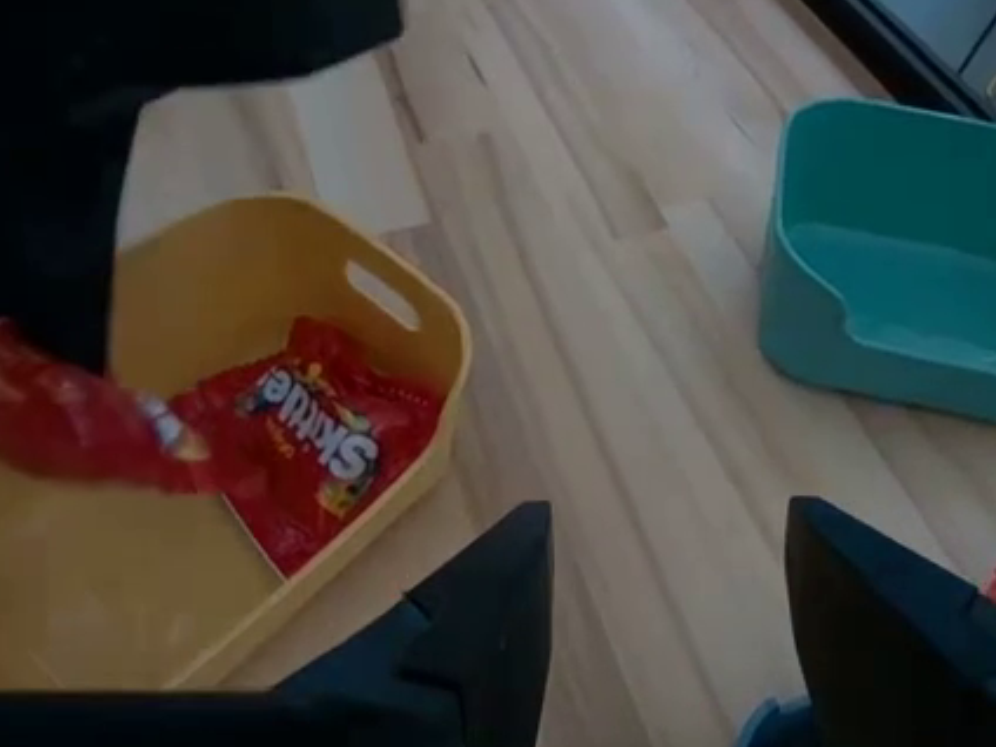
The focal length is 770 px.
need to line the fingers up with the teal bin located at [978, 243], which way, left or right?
right

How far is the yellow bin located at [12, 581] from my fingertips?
roughly 0.213 meters

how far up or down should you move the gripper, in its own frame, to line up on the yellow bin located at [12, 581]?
down: 0.072 meters

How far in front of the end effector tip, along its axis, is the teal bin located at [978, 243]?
roughly 0.229 meters

